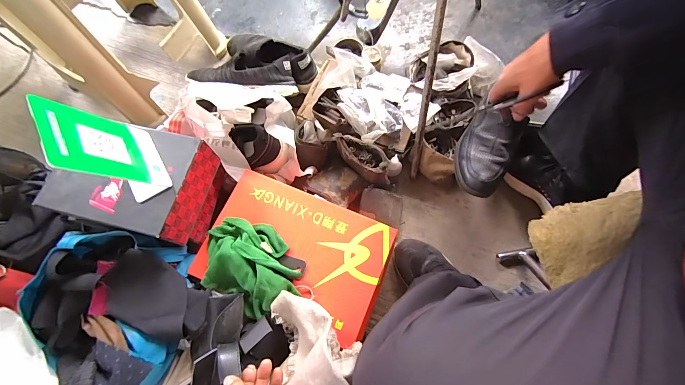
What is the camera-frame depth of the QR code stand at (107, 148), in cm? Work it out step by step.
Edge pixels: (33, 121), (170, 177)
Physical size parallel to the image plane ≈ 20.3 cm
Size in pixels = √((170 - 33)² + (177 - 121)²) = 148 px
Focal length ≈ 310 px
Depth = focal length × physical size / size in pixels = 310 × 20.3 / 148 = 42.5 cm
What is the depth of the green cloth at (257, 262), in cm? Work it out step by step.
Edge pixels: (249, 222), (249, 318)
Physical size parallel to the image plane ≈ 16.2 cm
Size in pixels = 318 - 222 = 96 px
Depth = focal length × physical size / size in pixels = 310 × 16.2 / 96 = 52.3 cm
